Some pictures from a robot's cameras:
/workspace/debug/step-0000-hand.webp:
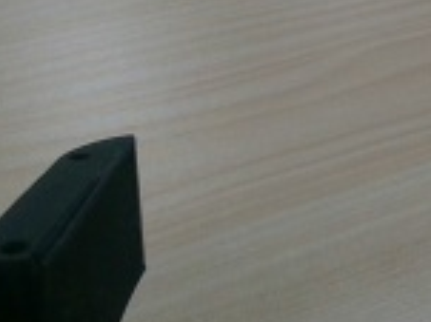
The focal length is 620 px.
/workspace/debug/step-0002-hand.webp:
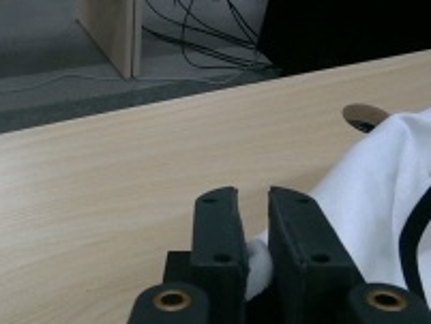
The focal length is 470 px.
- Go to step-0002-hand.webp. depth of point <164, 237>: 271 millimeters
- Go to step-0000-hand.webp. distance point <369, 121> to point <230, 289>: 74 millimeters
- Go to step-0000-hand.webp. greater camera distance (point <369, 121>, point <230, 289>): point <369, 121>
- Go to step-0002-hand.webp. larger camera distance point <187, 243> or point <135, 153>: point <135, 153>
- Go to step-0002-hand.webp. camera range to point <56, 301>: 227 millimeters
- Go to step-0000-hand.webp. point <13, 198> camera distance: 174 millimeters
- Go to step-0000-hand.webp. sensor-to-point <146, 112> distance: 197 millimeters
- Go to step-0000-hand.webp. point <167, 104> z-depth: 200 millimeters
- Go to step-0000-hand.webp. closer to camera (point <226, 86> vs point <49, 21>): point <226, 86>
